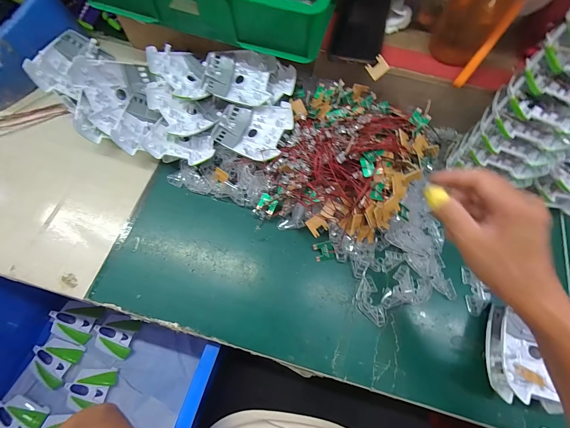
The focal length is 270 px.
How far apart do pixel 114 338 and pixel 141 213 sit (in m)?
0.439

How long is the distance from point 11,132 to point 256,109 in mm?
395

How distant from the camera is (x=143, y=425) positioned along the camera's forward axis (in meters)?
0.610

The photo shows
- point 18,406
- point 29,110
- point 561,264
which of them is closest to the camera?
point 561,264

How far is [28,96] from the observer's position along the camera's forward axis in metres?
0.459

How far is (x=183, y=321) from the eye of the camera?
34.8cm

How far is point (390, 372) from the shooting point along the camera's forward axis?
0.337m

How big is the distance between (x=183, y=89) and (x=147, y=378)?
65.2 centimetres

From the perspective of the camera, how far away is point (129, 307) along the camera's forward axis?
354 millimetres

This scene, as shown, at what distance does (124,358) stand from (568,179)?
36.43 inches

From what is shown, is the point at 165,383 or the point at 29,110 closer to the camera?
the point at 29,110

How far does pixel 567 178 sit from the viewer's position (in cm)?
37.2

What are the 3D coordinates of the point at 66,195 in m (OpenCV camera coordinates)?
(-0.320, -0.028, 0.396)

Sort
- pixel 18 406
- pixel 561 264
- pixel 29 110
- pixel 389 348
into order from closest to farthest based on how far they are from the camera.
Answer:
pixel 389 348, pixel 561 264, pixel 29 110, pixel 18 406

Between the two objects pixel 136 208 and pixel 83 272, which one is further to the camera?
pixel 136 208

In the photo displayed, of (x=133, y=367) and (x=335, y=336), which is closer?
(x=335, y=336)

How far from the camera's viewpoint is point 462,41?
0.397 metres

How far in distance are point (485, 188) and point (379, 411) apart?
1.481 feet

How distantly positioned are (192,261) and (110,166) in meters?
0.207

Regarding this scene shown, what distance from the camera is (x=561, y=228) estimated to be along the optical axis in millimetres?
419

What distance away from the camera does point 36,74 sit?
1.238ft

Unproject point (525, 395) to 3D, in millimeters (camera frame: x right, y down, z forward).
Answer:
(266, 201, 299)

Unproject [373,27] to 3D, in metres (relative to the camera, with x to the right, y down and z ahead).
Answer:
(0.142, -0.302, 0.437)
